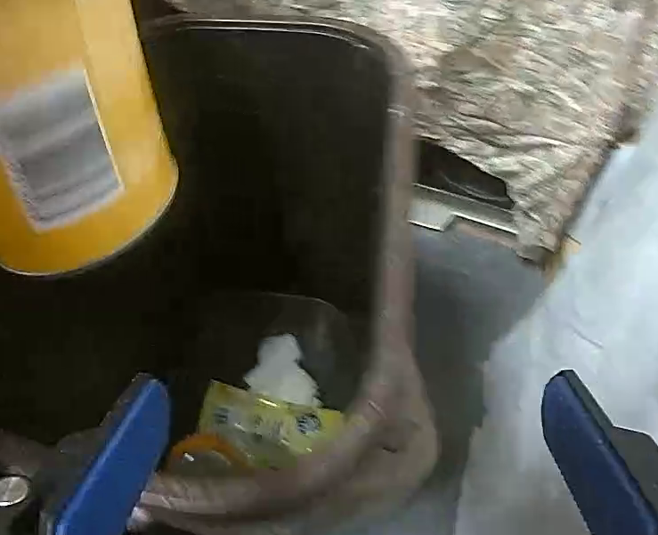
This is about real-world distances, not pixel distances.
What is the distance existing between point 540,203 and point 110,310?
0.570 m

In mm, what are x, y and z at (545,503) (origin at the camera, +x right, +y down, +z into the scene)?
(168, 190, 382)

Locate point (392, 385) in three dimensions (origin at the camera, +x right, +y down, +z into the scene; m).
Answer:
(0.022, 0.042, 0.191)

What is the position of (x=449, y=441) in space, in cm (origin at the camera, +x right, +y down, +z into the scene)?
(15.7, 23.4, 69.3)

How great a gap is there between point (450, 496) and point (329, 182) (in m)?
0.457

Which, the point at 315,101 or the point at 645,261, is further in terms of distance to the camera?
the point at 315,101

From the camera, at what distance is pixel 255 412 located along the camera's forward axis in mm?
469

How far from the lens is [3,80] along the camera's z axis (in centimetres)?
9.7

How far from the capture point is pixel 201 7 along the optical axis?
0.648 meters

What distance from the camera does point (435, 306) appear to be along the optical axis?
0.816m

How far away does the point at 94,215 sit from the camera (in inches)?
5.13

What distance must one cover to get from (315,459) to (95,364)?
22.9 centimetres

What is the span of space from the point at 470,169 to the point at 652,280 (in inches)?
21.06

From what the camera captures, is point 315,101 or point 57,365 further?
point 315,101

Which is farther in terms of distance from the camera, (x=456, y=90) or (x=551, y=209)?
(x=551, y=209)

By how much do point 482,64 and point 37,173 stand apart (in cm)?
57.8

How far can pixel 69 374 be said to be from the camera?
312 mm

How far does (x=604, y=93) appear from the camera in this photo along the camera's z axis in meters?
0.563

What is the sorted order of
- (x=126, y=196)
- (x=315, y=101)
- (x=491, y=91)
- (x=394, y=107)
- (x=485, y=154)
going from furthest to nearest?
(x=485, y=154)
(x=491, y=91)
(x=315, y=101)
(x=394, y=107)
(x=126, y=196)

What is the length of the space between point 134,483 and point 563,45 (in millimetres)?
620

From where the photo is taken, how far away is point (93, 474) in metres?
0.081

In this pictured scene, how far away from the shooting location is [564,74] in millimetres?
572

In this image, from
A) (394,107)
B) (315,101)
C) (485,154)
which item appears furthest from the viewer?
(485,154)
